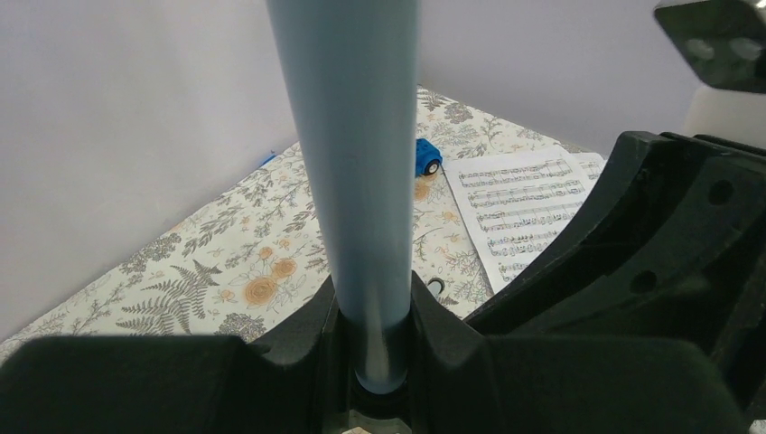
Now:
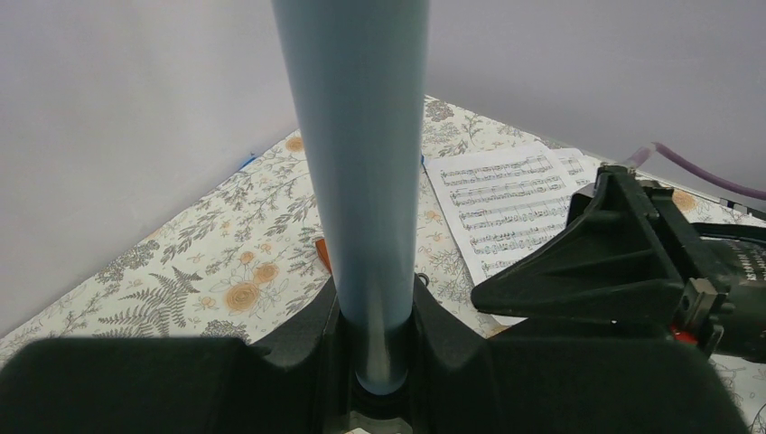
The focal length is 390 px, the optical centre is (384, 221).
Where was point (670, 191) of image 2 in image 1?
moved
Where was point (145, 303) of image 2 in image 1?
[167, 294]
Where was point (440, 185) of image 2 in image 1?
[458, 187]
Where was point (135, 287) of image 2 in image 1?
[157, 278]
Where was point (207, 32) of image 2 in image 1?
[233, 31]
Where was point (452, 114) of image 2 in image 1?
[471, 116]
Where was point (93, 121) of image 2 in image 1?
[123, 115]
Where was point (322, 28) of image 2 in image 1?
moved
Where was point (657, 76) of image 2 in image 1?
[682, 81]
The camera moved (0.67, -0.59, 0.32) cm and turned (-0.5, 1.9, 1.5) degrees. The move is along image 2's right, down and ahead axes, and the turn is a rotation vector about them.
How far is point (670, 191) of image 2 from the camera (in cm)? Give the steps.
Match in image 1: it moved, so can't triangulate
Estimated depth: about 20.6 cm
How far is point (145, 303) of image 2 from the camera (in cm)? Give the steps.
Match in image 1: (167, 294)
Lens distortion: small
Without the rotation = (167, 294) rotated by (0.5, -1.9, -1.5) degrees = (152, 298)
Shift in x = 152 - 145 = 7 px, too small to triangulate
Estimated depth: about 46.6 cm
